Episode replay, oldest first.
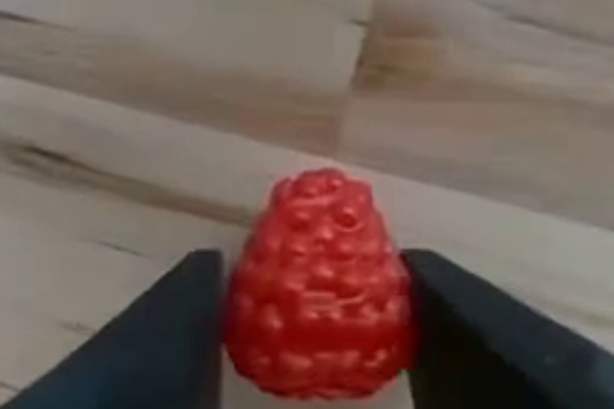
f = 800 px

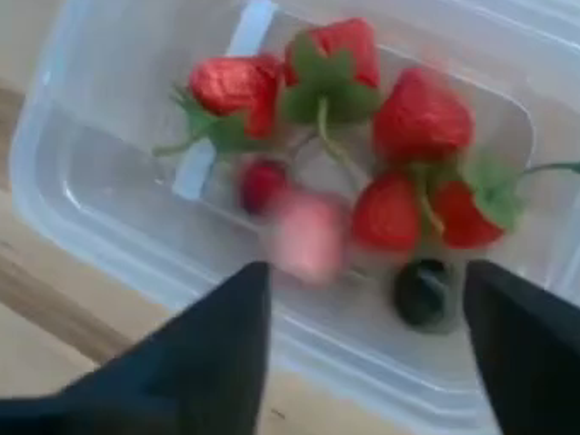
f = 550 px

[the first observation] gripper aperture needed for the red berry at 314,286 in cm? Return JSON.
{"estimate_cm": 2.1}
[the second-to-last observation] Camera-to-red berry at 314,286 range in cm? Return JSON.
{"estimate_cm": 8.8}
